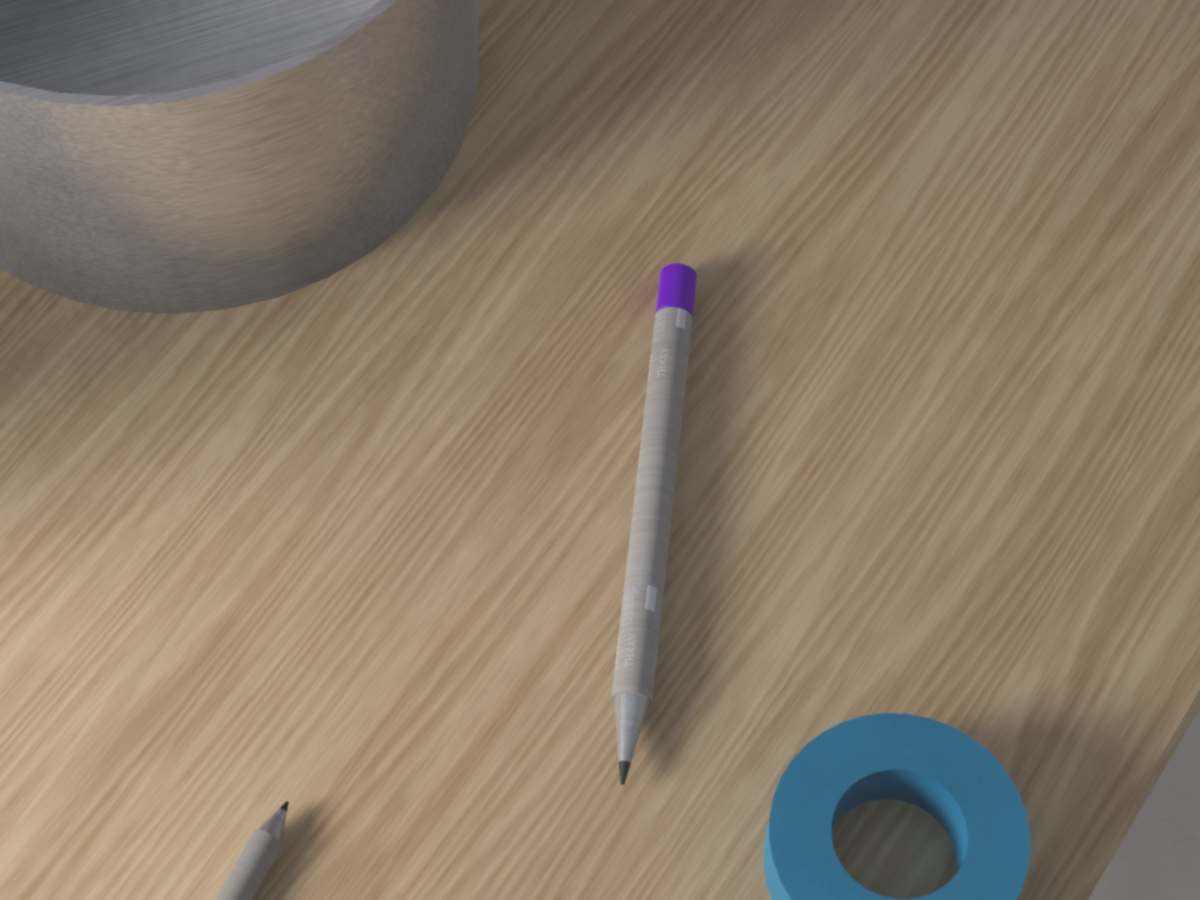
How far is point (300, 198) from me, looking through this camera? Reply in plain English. The distance between the lens and point (300, 198) is 63.6 cm.
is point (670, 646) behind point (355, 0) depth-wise nope
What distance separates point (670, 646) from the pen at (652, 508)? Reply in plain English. The distance of point (670, 646) from the pen at (652, 508) is about 3.6 cm.
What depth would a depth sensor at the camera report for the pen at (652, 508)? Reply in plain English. The estimated depth of the pen at (652, 508) from the camera is 62.8 cm.
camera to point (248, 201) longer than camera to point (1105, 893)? nope
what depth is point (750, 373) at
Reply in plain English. Point (750, 373) lies at roughly 66.0 cm from the camera.
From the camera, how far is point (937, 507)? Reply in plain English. The distance from the camera to point (937, 507) is 64.0 cm.
